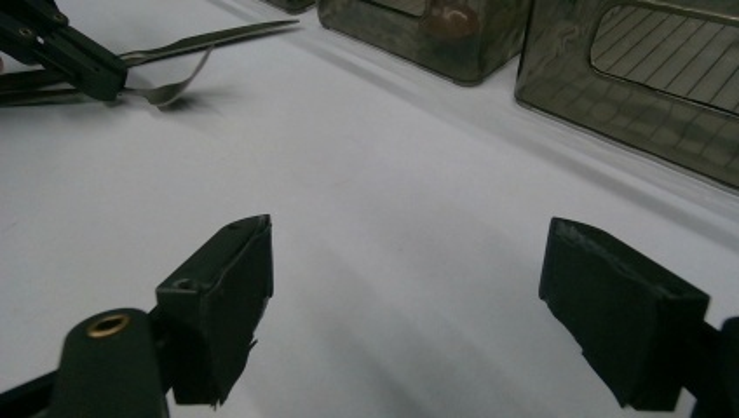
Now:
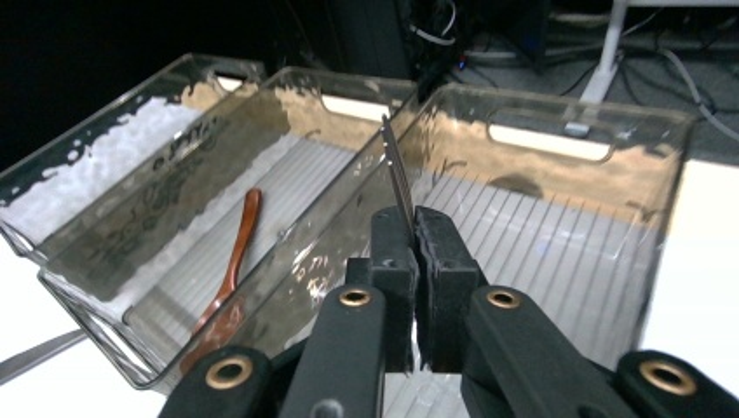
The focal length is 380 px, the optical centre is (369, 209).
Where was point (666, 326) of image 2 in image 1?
out of view
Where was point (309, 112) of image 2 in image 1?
out of view
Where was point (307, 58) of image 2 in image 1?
out of view
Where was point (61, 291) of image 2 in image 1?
out of view
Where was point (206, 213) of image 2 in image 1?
out of view
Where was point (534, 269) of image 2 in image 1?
out of view
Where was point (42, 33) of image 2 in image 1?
out of view
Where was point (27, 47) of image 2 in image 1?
out of view
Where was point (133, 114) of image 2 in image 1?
out of view
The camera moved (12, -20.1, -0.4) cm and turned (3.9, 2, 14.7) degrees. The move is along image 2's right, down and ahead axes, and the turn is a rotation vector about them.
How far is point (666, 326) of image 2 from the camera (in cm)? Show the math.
Match in image 1: out of view, so can't triangulate
Depth: about 21.0 cm
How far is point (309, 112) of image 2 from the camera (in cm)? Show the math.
Match in image 1: out of view, so can't triangulate
Depth: about 39.8 cm
